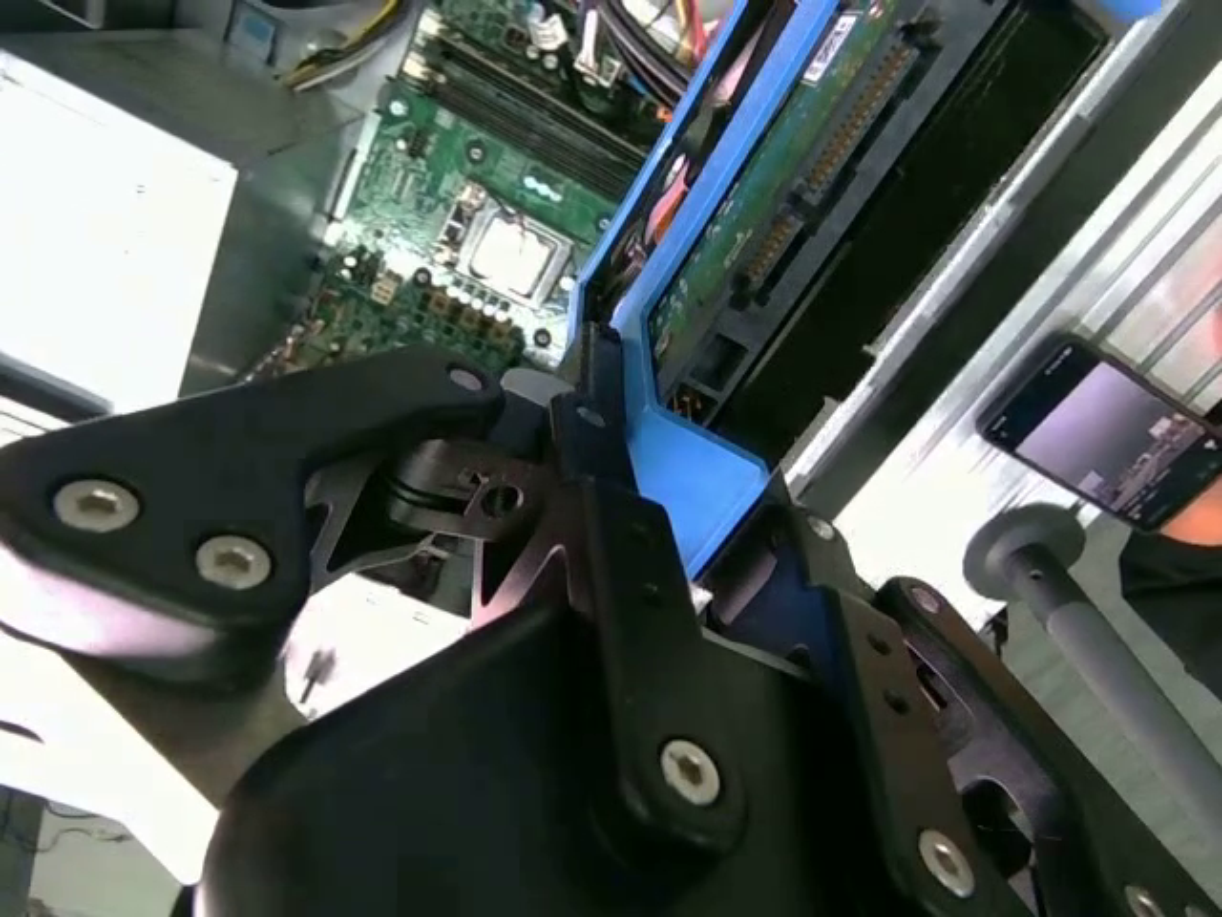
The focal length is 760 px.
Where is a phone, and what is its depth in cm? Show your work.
Pixel: (1079, 419)
Edges: (1070, 489), (1143, 380)
Span in the image = sqrt((1143 - 1070)^2 + (489 - 380)^2) = 131 px
Real span: about 7.9 cm
Distance from the camera = focal length * real span / span in the image = 760 * 7.9 / 131 = 45.8 cm
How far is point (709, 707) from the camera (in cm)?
7.2
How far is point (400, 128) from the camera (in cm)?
38.3
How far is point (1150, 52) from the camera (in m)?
0.223
